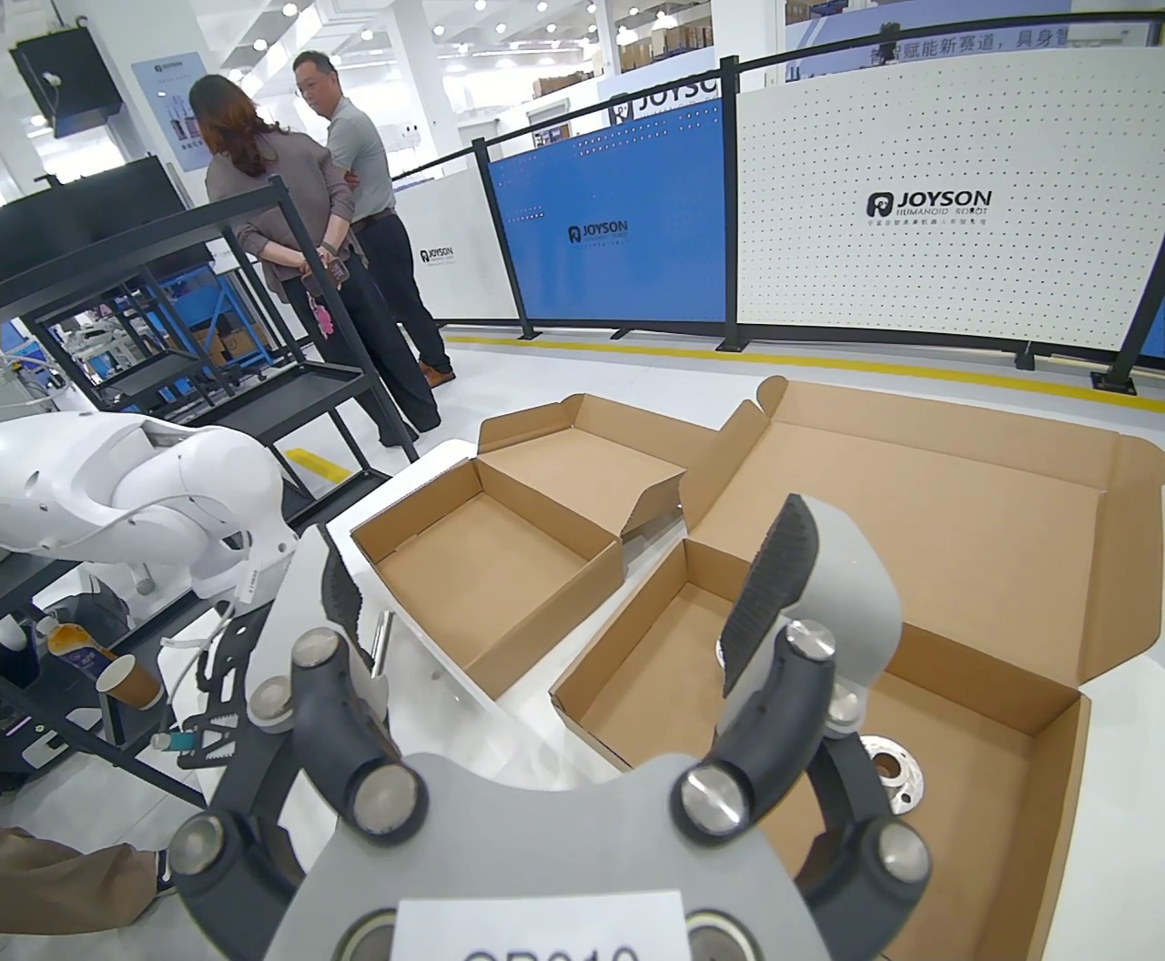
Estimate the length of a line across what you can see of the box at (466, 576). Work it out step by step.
Actual span ≈ 21.4 cm
Edge pixels: (416, 621), (551, 500)
Span in pixels = √((551 − 416)² + (621 − 500)²) = 181 px
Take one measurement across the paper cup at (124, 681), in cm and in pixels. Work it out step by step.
Actual span ≈ 9.3 cm
Edge pixels: (108, 665), (149, 707)
Span in pixels = √((149 − 108)² + (707 − 665)²) = 59 px
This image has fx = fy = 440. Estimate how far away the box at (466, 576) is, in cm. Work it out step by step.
Distance from the camera = focal length × actual span / span in pixels = 440 × 21.4 / 181 = 52.0 cm
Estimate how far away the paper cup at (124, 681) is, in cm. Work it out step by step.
Distance from the camera = focal length × actual span / span in pixels = 440 × 9.3 / 59 = 69.4 cm
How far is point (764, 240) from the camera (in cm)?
179.4
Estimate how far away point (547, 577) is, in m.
0.53
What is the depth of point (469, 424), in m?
2.04
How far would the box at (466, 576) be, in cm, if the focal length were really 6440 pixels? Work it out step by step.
Distance from the camera = focal length × actual span / span in pixels = 6440 × 21.4 / 181 = 761.4 cm
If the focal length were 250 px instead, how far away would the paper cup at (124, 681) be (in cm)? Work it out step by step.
Distance from the camera = focal length × actual span / span in pixels = 250 × 9.3 / 59 = 39.4 cm
